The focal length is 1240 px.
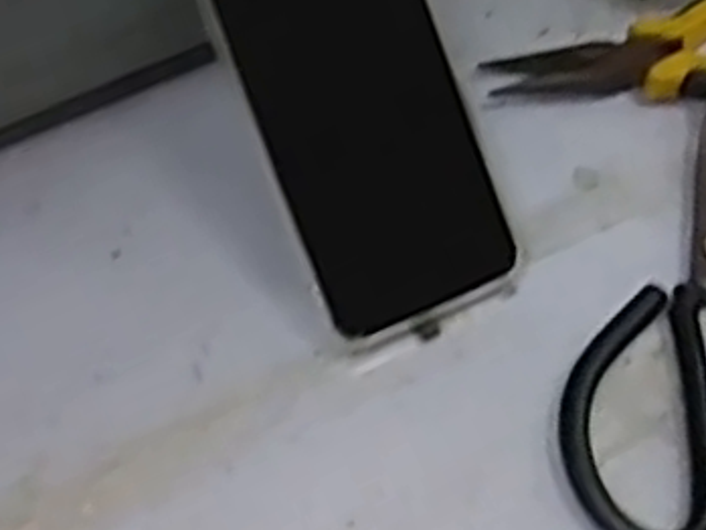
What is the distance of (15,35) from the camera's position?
16.43 inches

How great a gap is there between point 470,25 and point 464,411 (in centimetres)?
17.3

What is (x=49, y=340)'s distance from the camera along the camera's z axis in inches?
16.25

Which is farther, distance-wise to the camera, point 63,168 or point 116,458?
point 63,168

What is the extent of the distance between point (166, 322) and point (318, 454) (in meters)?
0.068

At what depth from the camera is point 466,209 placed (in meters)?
0.423

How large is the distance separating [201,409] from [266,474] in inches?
1.19

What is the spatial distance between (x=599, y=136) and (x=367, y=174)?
11.6 cm

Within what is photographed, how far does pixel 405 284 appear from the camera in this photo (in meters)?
0.412

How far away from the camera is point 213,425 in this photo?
1.319 ft

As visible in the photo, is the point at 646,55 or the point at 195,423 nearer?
the point at 195,423

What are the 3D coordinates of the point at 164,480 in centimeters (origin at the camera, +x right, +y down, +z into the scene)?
(-5.9, 6.7, 39.1)

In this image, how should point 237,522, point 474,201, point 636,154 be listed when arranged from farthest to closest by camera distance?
point 636,154 > point 474,201 > point 237,522

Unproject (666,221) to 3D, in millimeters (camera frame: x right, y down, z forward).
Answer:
(114, -16, 455)

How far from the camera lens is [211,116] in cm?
45.6

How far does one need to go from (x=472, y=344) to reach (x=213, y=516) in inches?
4.15

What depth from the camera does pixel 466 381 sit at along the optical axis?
0.419 meters

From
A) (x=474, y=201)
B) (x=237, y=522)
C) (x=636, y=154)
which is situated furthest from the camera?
(x=636, y=154)

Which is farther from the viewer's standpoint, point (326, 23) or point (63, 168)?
point (63, 168)

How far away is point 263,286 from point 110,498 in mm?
89

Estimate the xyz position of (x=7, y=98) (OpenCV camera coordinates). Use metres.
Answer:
(-0.120, -0.058, 0.426)

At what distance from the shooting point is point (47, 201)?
1.447 ft

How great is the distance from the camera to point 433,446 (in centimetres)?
40.6
